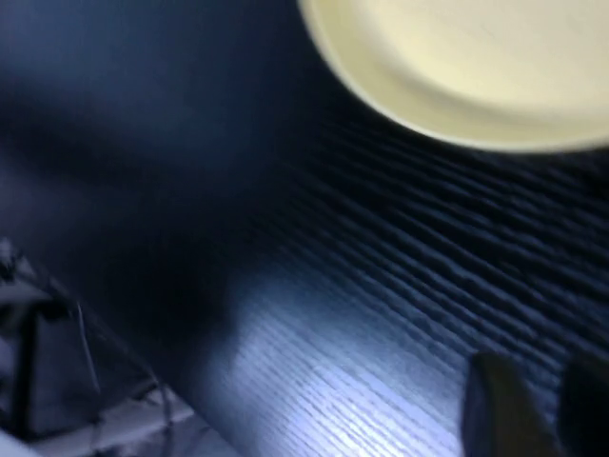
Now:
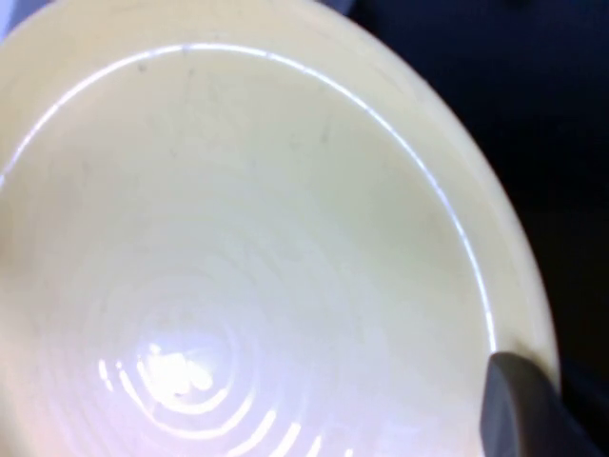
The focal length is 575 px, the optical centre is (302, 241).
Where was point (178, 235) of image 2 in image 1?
out of view
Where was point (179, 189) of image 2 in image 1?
out of view
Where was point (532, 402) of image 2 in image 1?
on the gripper
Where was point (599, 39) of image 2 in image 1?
out of view
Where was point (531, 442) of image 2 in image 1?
on the gripper
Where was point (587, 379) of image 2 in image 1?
on the gripper
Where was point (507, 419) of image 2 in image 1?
on the gripper
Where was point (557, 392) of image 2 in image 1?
on the gripper
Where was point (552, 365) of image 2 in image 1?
on the gripper
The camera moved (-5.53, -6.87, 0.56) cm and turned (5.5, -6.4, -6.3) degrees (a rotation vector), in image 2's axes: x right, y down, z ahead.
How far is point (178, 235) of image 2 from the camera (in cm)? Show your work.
In image 1: out of view, so can't triangulate
Depth by eye ≈ 17.9 cm
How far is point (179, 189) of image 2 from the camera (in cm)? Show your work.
In image 1: out of view, so can't triangulate
Depth by eye ≈ 17.8 cm
